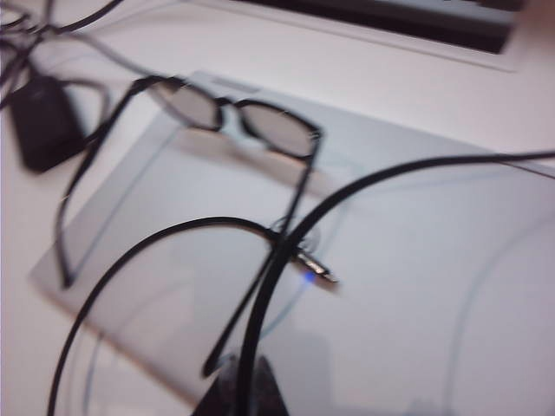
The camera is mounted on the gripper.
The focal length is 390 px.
The distance between the lens and pixel (x=58, y=373) is 23.5 cm.
Measured point to point, pixel (x=58, y=373) and pixel (x=337, y=58) are 29.3 cm apart.
The camera depth at pixel (x=82, y=95) is 36.2 cm.
Pixel (x=501, y=224) has a depth from the camera of 21.1 cm.
The straight-line distance between pixel (x=501, y=224) and pixel (x=116, y=391) is 23.1 cm.
Pixel (x=116, y=391) has a depth from the camera of 22.4 cm.
The actual distance between pixel (x=82, y=95) and pixel (x=278, y=282) is close to 27.0 cm.
Pixel (x=337, y=58) lies at roughly 31.7 cm from the camera.
